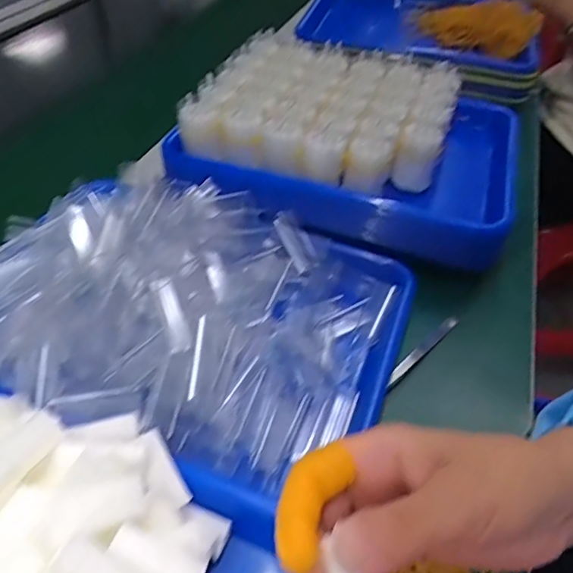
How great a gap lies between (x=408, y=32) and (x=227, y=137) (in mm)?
506

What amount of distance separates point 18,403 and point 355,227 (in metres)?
0.319

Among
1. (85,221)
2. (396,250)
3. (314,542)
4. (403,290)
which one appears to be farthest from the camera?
(396,250)

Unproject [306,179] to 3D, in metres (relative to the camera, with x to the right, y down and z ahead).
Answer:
(0.019, -0.100, 0.487)

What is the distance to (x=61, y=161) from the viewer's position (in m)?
1.620

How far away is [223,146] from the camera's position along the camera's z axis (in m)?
0.496

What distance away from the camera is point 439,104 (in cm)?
52.3

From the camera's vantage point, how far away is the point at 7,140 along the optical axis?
1719 millimetres

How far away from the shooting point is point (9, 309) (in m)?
0.373

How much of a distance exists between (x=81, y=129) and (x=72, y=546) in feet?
5.223

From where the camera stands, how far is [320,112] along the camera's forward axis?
50.9cm

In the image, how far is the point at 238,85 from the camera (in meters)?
0.539

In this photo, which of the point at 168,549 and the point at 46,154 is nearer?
the point at 168,549

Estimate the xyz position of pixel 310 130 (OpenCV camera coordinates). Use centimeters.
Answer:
(2.2, -14.3, 47.8)

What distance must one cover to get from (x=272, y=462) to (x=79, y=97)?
1.604 meters

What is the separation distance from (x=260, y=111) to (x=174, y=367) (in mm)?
269

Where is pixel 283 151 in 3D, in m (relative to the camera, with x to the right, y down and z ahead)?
(-0.002, -0.125, 0.482)

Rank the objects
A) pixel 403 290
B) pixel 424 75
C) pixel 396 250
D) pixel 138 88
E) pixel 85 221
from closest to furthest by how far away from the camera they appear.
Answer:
pixel 85 221, pixel 403 290, pixel 396 250, pixel 424 75, pixel 138 88

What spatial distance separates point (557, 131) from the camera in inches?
42.94

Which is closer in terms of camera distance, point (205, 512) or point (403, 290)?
point (205, 512)

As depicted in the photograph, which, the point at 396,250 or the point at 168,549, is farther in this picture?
the point at 396,250

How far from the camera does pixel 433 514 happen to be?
196mm

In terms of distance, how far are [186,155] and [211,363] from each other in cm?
24.9
